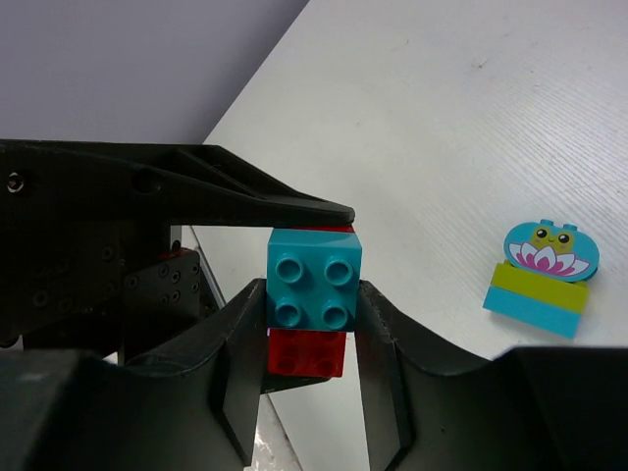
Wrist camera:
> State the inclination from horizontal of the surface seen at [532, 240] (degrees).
1
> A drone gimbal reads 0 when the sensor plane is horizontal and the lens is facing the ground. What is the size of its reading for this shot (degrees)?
38
